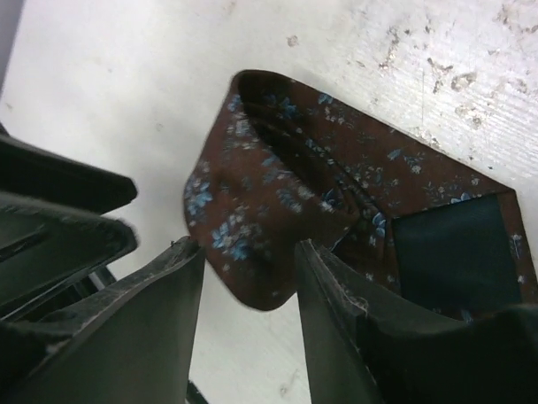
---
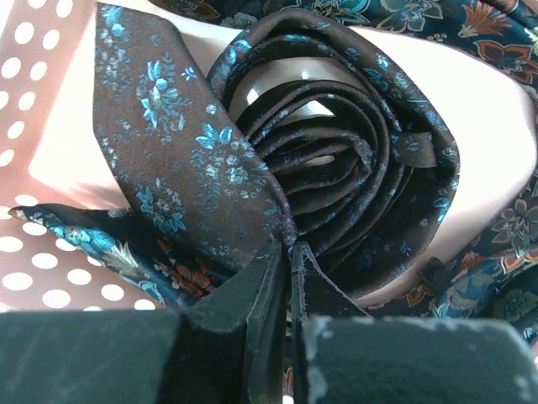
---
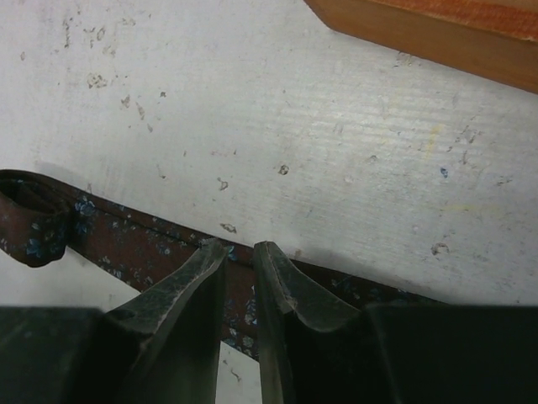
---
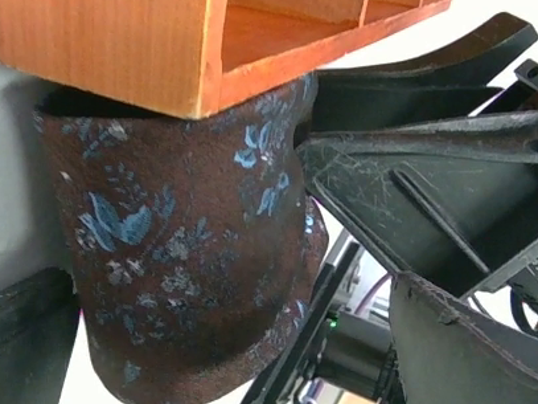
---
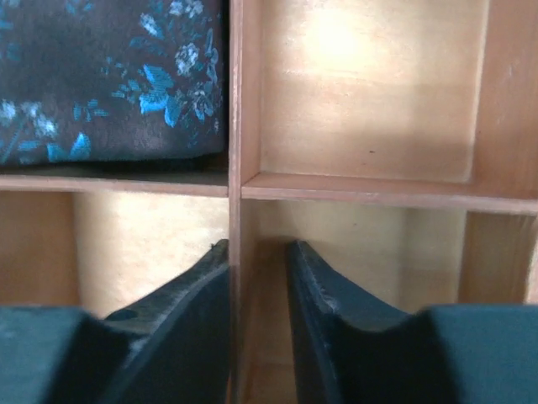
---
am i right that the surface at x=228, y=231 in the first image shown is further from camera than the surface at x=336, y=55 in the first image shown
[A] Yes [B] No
B
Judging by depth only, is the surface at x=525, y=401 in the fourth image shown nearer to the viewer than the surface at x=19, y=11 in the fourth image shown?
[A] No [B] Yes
B
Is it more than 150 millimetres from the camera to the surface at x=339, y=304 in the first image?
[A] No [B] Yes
A
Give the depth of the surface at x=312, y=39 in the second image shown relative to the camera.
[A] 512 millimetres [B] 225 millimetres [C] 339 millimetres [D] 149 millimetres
D
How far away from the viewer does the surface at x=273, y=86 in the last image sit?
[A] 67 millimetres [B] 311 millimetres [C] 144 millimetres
C
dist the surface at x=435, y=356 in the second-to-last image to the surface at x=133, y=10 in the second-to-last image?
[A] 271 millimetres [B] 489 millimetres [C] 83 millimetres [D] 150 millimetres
C
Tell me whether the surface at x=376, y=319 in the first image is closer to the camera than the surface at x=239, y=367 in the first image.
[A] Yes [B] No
A
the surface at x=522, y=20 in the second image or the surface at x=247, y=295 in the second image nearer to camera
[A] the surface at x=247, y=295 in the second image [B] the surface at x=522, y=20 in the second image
A
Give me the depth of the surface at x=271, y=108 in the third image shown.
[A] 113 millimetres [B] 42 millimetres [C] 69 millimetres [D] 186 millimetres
D
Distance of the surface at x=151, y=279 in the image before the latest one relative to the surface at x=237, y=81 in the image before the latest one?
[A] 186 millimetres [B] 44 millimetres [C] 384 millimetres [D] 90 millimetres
B
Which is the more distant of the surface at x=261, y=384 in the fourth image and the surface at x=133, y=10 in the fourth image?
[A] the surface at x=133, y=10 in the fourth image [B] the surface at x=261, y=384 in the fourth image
B
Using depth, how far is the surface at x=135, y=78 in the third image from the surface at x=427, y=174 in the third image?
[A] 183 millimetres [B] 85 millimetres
A
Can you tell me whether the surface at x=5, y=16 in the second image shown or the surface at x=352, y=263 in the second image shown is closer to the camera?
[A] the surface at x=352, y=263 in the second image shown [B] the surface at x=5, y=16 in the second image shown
B
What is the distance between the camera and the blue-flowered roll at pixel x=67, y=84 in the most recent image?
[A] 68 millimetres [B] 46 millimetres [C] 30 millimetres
A
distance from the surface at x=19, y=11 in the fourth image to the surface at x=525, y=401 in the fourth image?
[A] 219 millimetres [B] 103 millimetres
B
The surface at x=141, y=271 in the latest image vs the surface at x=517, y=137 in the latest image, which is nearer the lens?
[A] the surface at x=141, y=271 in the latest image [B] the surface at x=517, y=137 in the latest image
B
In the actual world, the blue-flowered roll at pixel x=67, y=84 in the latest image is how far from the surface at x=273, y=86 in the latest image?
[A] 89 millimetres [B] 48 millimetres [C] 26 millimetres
A
